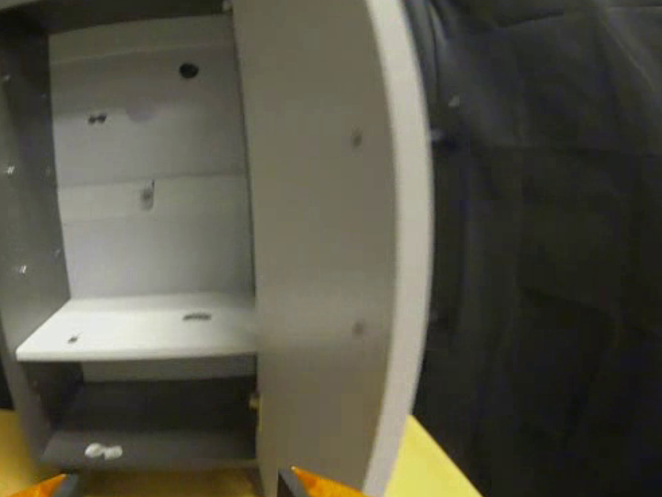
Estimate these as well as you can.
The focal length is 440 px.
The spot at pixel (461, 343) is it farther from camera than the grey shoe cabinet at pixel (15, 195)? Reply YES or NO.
YES

